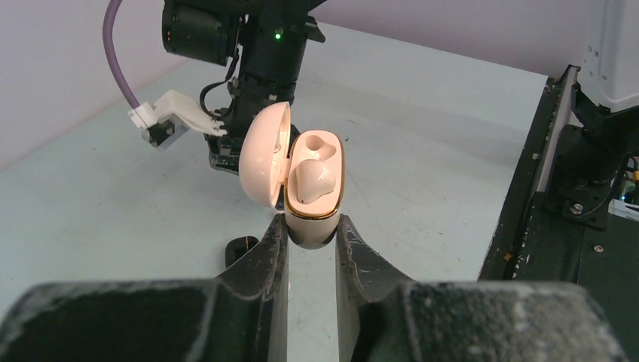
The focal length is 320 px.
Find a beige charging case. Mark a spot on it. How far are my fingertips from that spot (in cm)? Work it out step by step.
Where the fingertips would meet: at (316, 220), depth ≈ 14.9 cm
Beige charging case: at (307, 176), depth ≈ 11.6 cm
Forward = object depth − fingertip depth = 11.6 − 14.9 = -3.3 cm
Right of the fingertips ≈ -0.3 cm
Down from the fingertips ≈ -2.0 cm
Total distance = √(forward² + right² + down²) = √((-3.3)² + (-0.3)² + (-2.0)²) = 3.9 cm
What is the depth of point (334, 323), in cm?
34.6
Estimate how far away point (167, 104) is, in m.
0.29
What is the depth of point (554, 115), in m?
0.57
